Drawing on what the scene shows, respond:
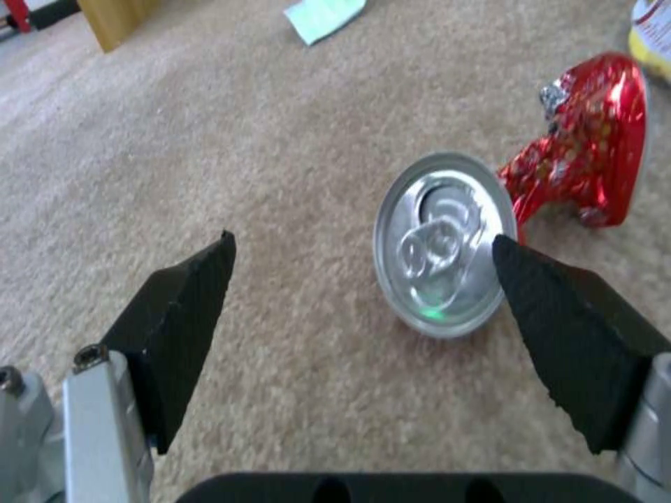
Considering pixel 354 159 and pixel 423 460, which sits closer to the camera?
pixel 423 460

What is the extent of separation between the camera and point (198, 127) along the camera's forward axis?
1.130 feet

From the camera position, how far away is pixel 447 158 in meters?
0.15

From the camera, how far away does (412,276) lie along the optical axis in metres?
0.14

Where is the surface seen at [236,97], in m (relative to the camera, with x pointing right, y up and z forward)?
(-0.109, 0.125, 0.365)

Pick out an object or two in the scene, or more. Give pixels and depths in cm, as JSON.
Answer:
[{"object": "crushed can", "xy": [442, 241], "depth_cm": 14.0}, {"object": "red foil wrapper", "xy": [587, 146], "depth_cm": 14.6}]

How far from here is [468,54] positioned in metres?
0.28

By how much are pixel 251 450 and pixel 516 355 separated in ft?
0.37

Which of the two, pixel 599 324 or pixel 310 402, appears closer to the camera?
pixel 599 324

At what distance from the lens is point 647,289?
0.14 metres

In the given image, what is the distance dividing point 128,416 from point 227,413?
0.09 m

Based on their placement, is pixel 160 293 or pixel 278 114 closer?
pixel 160 293

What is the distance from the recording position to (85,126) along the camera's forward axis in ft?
1.47

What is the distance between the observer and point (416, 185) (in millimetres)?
152

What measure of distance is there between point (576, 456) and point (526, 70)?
21.2cm

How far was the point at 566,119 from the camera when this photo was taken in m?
0.15

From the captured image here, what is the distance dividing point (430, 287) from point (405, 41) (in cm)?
25.5

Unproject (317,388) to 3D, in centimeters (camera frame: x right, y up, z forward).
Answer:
(-0.9, -4.5, 15.0)
